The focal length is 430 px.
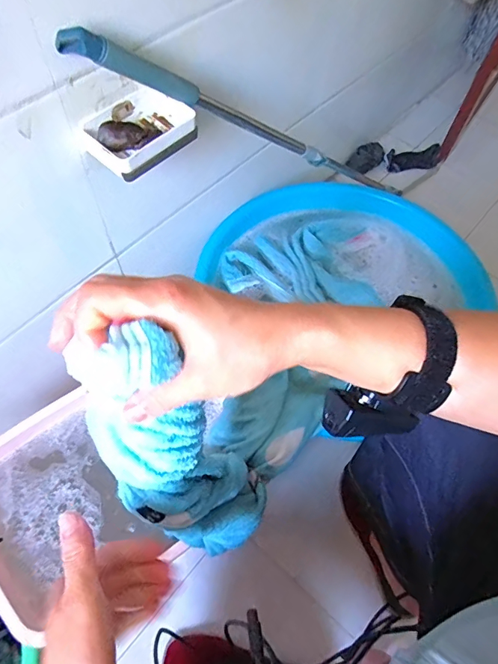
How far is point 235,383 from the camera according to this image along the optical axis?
0.252m

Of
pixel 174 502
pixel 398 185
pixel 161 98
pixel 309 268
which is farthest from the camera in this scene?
pixel 398 185

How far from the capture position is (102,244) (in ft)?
2.311

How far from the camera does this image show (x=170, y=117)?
59.4 cm

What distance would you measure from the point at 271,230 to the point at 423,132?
2.836ft

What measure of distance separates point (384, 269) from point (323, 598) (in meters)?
0.663

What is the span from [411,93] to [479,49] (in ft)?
0.740

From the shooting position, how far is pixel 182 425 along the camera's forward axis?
29.9cm

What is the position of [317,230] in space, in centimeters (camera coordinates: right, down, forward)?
(15.9, -23.6, 100.2)

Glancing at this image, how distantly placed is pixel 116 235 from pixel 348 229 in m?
0.549

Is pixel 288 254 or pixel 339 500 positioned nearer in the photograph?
pixel 339 500

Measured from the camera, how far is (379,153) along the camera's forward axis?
1248 millimetres

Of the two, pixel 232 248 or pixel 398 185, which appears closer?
pixel 232 248

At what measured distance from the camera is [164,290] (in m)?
0.244

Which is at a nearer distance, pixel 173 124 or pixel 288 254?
pixel 173 124

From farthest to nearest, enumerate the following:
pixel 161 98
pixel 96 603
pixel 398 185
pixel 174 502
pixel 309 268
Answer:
pixel 398 185 → pixel 309 268 → pixel 161 98 → pixel 174 502 → pixel 96 603

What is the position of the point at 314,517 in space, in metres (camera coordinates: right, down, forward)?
(0.122, 0.344, 0.802)

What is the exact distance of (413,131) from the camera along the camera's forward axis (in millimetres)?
1457

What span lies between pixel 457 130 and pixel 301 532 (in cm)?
120.9

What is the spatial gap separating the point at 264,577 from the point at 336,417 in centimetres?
59.8

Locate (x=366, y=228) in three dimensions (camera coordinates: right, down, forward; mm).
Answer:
(275, -242, 1006)

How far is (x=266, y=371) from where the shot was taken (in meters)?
0.256

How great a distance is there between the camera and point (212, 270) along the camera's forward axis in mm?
930
